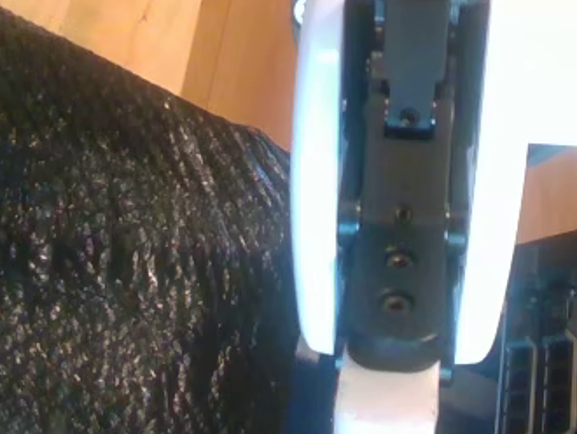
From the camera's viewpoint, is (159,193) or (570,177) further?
(570,177)

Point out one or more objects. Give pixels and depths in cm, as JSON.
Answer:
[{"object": "black server", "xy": [567, 387], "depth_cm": 55.9}]

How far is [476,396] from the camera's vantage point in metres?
0.609

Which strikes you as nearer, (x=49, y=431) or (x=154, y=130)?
(x=49, y=431)

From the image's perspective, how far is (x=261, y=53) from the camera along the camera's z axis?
185.5 centimetres

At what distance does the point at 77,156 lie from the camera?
0.552m

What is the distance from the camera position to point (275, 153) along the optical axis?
0.636 metres

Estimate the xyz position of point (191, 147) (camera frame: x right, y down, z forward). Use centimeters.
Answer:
(-5.4, -3.8, 59.7)

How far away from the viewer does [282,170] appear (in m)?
0.637

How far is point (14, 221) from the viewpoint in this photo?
52.8cm

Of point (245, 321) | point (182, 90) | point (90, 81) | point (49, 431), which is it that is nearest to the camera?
point (49, 431)

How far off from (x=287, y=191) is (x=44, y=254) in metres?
0.160

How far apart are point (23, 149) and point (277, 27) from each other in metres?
1.392

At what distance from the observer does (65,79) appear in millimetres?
554

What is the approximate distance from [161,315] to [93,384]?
0.051m

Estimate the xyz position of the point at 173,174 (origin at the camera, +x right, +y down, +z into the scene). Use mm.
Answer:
(-62, -23, 587)

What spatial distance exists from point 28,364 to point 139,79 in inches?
6.38

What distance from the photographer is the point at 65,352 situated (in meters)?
0.536
